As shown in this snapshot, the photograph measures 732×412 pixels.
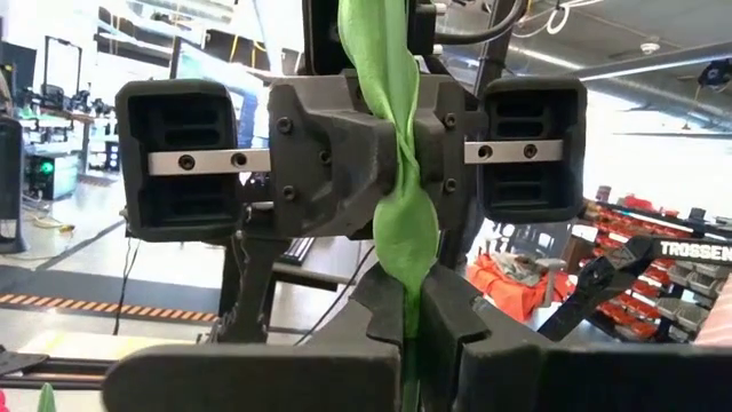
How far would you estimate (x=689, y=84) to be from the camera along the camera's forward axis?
171.55 inches

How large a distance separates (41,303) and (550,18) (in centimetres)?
463.9

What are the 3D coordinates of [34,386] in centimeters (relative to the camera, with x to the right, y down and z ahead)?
(-54.0, 28.5, 59.4)

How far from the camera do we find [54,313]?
7.006 ft

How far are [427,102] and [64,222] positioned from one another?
4.331 metres

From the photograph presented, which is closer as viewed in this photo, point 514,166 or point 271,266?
point 514,166

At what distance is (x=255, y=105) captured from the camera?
1.644 metres

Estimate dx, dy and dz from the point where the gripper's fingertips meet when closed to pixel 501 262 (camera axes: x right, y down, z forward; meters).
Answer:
(0.999, 0.383, 2.709)

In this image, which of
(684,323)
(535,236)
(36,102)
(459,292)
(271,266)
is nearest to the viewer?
(459,292)

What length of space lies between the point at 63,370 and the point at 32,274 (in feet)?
8.354

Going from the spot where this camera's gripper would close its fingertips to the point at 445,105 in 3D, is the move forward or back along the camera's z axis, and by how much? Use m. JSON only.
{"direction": "forward", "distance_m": 0.027}

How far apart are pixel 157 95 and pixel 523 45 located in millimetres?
4568

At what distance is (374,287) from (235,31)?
5329 mm

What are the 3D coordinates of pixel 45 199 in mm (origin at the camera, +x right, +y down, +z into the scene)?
(-3308, -104, 3744)

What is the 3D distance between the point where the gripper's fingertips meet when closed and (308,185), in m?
0.051

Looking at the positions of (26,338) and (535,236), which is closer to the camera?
(26,338)

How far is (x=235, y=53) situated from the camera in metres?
4.696

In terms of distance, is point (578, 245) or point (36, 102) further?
point (36, 102)

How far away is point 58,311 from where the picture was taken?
215.7 centimetres

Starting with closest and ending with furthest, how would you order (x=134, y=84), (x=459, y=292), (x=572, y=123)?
(x=459, y=292)
(x=134, y=84)
(x=572, y=123)

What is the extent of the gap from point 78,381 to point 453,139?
77.5cm

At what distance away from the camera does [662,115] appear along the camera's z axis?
4.463 meters

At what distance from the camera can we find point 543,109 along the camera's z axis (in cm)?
16.4

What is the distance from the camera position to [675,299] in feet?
9.684

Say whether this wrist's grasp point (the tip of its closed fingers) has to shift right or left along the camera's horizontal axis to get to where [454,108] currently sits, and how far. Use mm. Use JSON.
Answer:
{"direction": "right", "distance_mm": 22}

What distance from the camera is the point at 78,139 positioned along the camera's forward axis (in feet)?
14.672

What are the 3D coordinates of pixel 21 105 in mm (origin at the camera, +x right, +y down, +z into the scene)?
(-3786, -1131, 3996)
